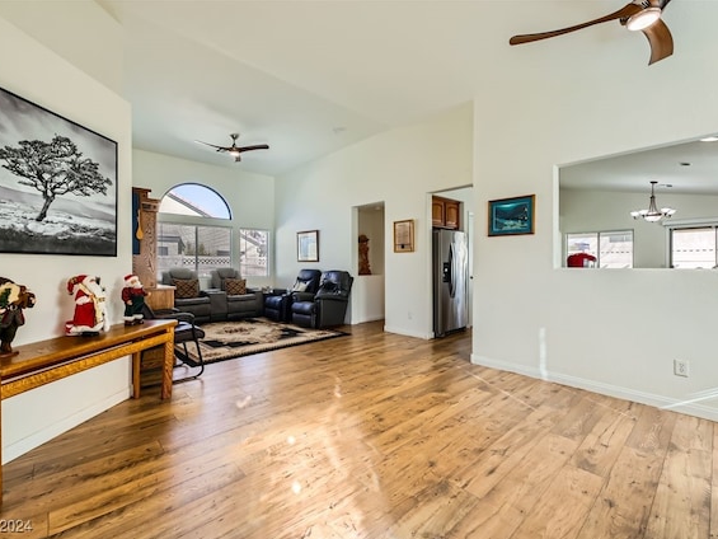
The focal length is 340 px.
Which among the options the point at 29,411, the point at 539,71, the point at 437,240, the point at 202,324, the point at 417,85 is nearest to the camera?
the point at 29,411

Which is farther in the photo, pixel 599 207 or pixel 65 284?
pixel 599 207

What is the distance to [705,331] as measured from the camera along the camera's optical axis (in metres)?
2.47

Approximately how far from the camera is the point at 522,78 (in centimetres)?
338

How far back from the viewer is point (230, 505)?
1.61 metres

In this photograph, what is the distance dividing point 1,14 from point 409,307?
4.81m

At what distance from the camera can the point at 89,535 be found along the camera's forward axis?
1.43m

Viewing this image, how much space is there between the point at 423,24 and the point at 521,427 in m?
3.20

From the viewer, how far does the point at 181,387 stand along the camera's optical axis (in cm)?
316

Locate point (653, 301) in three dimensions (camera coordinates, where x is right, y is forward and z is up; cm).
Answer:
(241, 270, -26)

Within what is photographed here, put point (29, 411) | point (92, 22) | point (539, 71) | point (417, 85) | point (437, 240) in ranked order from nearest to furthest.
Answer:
1. point (29, 411)
2. point (92, 22)
3. point (539, 71)
4. point (417, 85)
5. point (437, 240)

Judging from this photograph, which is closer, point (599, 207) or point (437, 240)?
point (437, 240)

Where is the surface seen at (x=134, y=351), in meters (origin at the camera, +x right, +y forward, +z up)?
(-1.58, 2.43, -0.58)

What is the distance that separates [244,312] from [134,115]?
3746 millimetres

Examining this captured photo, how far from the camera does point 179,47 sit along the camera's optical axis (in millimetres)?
3304

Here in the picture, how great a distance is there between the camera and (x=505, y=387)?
3120 millimetres

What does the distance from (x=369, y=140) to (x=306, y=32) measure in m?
3.08

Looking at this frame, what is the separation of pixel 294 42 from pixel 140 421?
3.36 meters

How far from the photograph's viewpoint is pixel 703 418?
2.46m

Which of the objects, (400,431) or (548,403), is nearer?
(400,431)

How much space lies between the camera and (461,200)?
19.1 ft

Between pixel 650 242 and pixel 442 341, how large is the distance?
482 cm

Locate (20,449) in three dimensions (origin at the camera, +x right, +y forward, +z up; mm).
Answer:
(-1977, 2038, -1055)
